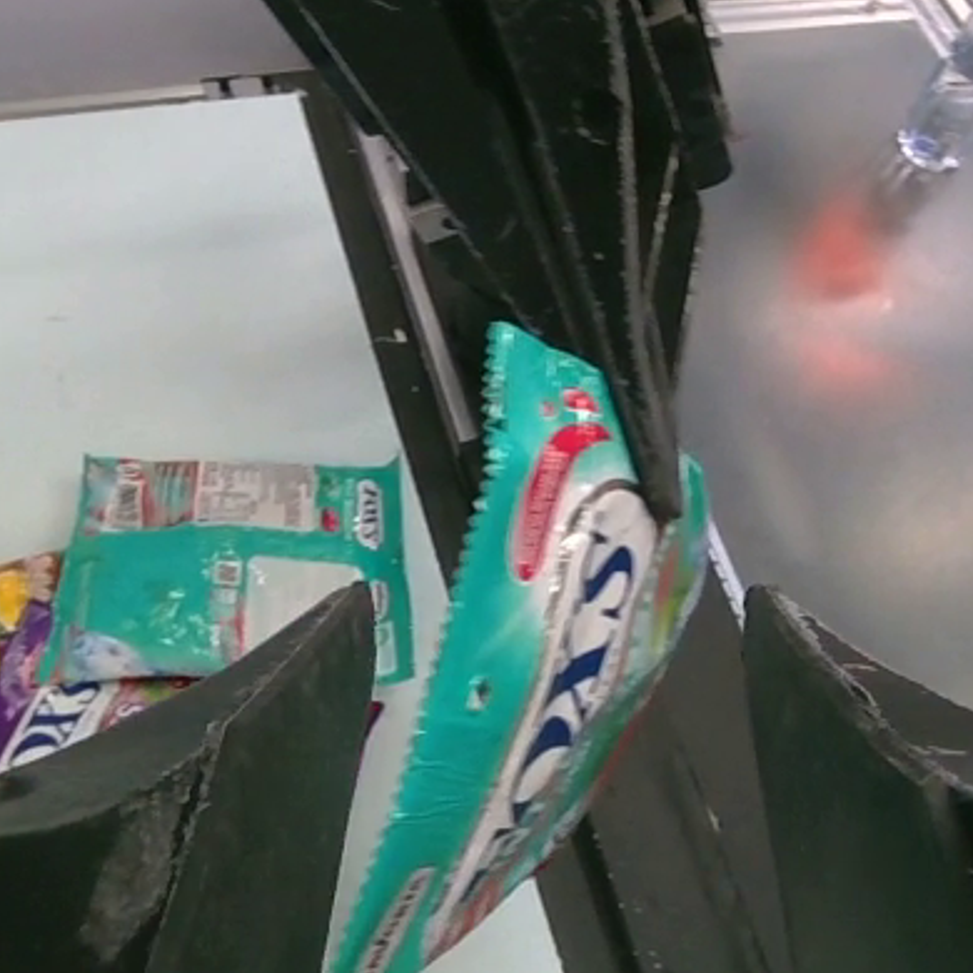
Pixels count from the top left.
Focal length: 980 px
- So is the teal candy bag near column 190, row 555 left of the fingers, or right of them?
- Pretty sure it's left.
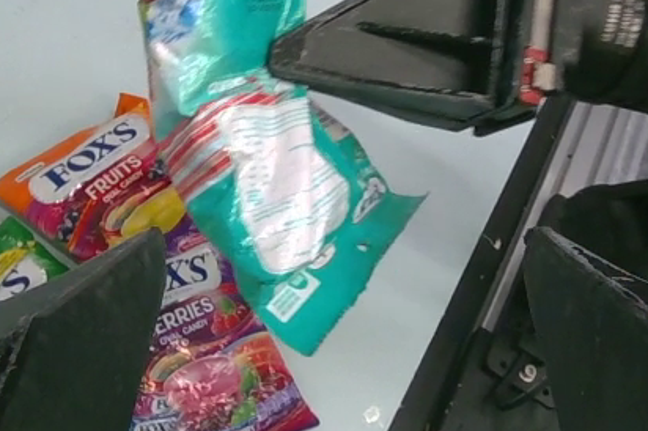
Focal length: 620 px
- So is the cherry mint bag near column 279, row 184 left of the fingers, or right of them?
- Pretty sure it's left.
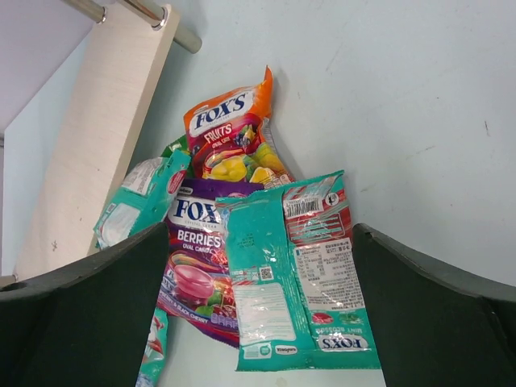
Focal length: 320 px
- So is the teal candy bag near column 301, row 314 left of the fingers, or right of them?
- Pretty sure it's right.
